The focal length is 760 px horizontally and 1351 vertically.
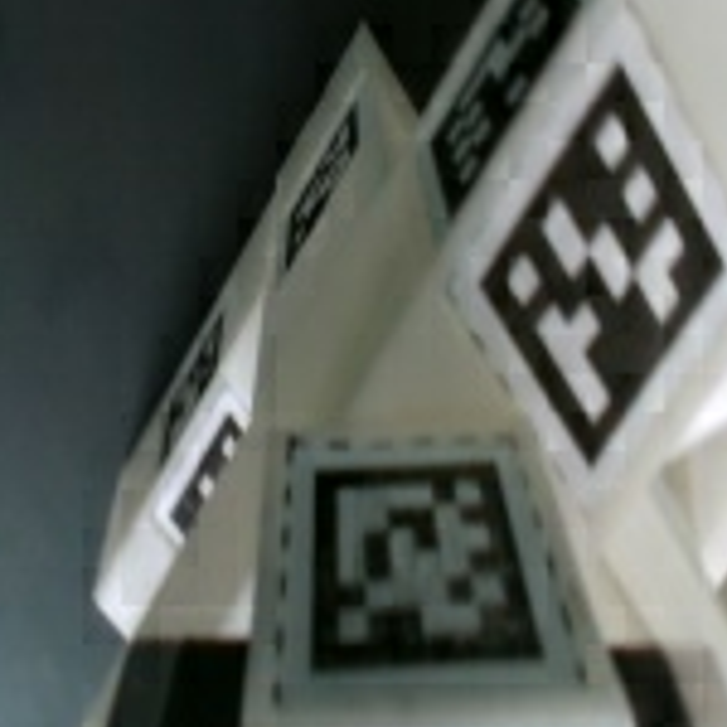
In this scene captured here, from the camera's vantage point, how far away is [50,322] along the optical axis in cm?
18.8

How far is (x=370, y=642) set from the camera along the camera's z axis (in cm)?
6.3

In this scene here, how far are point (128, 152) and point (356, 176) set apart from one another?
0.247 ft

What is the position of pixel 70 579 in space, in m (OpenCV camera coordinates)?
(-0.077, 0.032, 0.204)

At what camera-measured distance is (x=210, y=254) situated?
18.6 cm

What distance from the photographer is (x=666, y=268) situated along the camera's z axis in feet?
0.284

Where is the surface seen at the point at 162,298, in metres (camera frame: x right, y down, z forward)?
(-0.049, -0.009, 0.188)

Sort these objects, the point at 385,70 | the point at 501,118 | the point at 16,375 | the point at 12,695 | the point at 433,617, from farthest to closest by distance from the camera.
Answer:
the point at 12,695, the point at 16,375, the point at 385,70, the point at 501,118, the point at 433,617

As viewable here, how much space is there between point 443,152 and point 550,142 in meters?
0.019

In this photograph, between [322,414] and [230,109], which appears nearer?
[322,414]

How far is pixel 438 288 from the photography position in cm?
8.6

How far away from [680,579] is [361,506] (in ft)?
0.164

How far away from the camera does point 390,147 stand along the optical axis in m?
0.122

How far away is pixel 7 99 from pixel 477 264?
13.3 cm

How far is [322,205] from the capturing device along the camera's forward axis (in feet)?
0.457

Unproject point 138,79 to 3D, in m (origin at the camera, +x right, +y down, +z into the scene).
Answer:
(-0.052, -0.037, 0.175)

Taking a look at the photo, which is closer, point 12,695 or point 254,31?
point 254,31

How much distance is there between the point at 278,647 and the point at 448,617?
1.4 cm

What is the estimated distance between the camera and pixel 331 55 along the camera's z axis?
17.7cm

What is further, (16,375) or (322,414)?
(16,375)

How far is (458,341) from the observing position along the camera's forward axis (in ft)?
0.287

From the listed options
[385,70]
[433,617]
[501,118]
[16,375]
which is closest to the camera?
[433,617]
